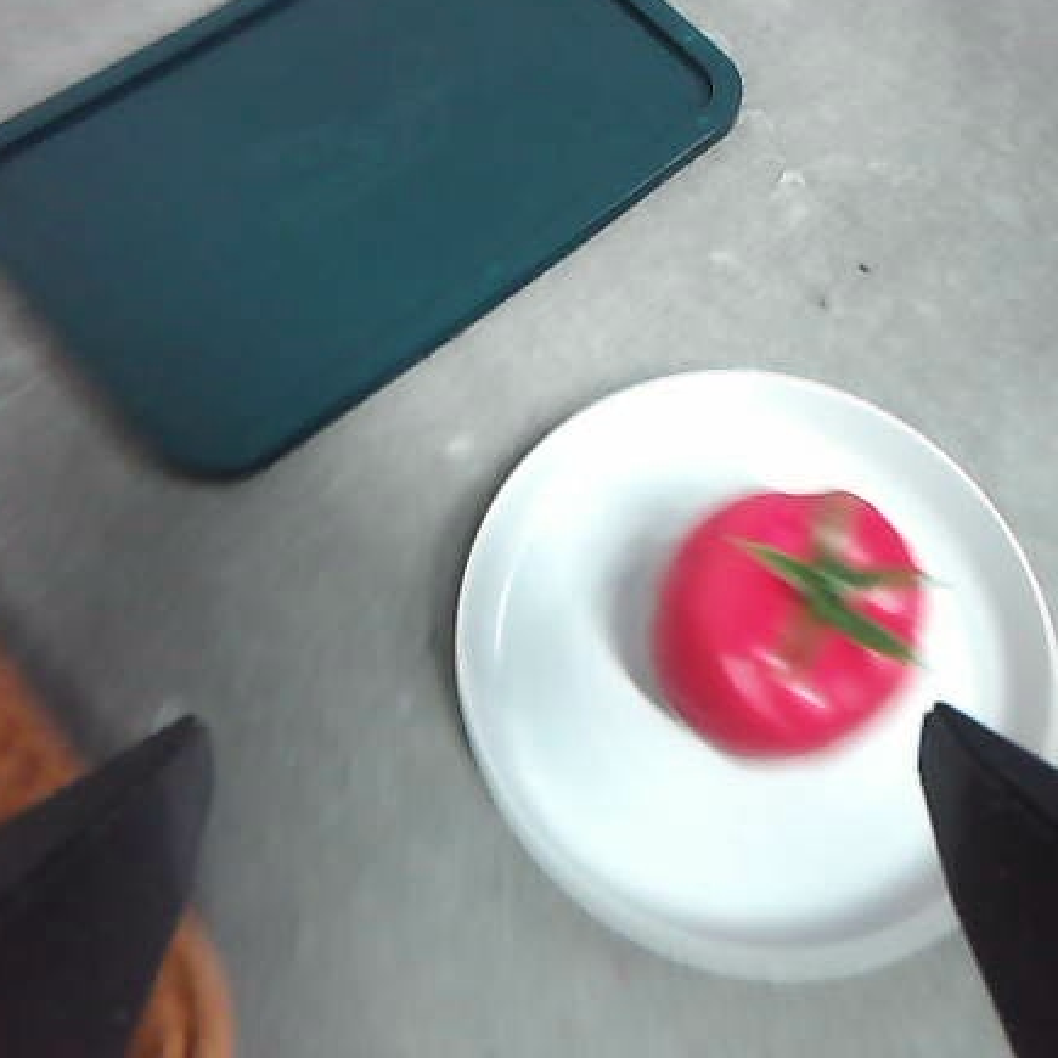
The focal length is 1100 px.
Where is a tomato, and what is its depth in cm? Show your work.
Location: (791, 594)
Edges: (655, 623), (920, 623)
Size in the image = 920 - 655 = 265 px
Actual size ~ 7.3 cm
Distance = focal length * actual size / size in the image = 1100 * 7.3 / 265 = 30.3 cm
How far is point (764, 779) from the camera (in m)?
0.34
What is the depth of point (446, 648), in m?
0.35
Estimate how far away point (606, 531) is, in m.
0.36
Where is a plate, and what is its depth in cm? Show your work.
Location: (791, 869)
Edges: (597, 918), (902, 423)
Size in the image = sqrt((902 - 597)**2 + (918 - 423)**2) = 581 px
Actual size ~ 18.7 cm
Distance = focal length * actual size / size in the image = 1100 * 18.7 / 581 = 35.4 cm
